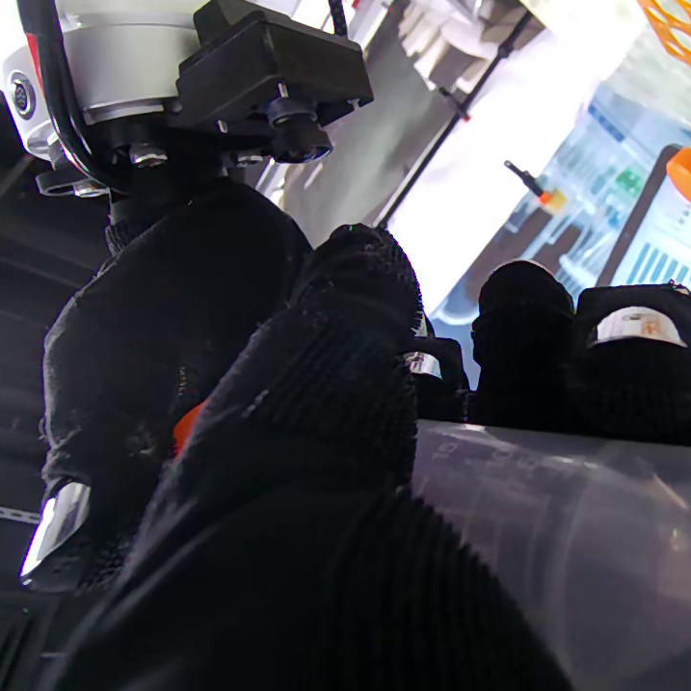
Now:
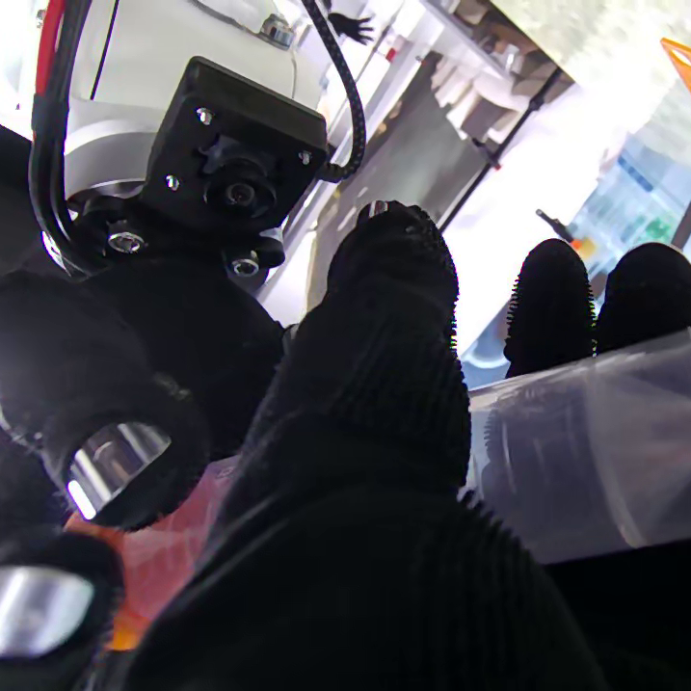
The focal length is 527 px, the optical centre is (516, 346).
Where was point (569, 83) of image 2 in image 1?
[539, 28]
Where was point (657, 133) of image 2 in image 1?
[628, 79]
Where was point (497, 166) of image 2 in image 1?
[466, 117]
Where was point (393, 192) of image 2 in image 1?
[360, 147]
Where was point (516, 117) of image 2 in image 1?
[484, 65]
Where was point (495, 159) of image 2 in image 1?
[464, 110]
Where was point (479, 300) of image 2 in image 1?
[449, 256]
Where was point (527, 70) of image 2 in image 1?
[497, 16]
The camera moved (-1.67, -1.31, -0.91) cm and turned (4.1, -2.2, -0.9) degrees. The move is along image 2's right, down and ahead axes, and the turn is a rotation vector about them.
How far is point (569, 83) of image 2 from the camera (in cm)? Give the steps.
Match in image 1: (539, 28)
Lens distortion: small
With the camera's turn undone = (539, 28) rotated by (-4.1, 2.2, 0.9) degrees = (563, 77)
Shift in x = 563 − 569 = -6 px, too small to triangulate
Depth by eye ≈ 133.4 cm
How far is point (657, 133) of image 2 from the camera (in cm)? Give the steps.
Match in image 1: (628, 79)
Lens distortion: small
With the camera's turn undone = (628, 79) rotated by (-4.1, 2.2, 0.9) degrees = (649, 125)
Shift in x = 649 − 657 = -8 px, too small to triangulate
Depth by eye ≈ 77.2 cm
